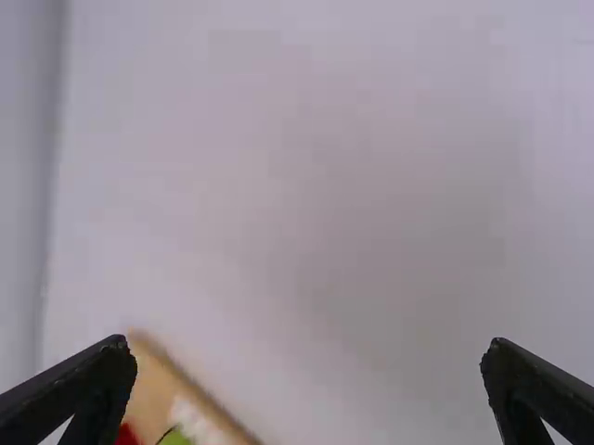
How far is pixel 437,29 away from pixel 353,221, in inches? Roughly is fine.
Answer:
4 inches
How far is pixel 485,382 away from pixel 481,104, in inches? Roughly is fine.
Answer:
5 inches
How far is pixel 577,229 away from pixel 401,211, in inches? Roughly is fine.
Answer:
3 inches
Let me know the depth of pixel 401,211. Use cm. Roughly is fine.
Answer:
19 centimeters
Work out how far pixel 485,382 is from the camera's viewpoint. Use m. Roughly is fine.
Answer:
0.10 meters
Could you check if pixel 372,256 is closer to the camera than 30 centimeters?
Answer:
yes
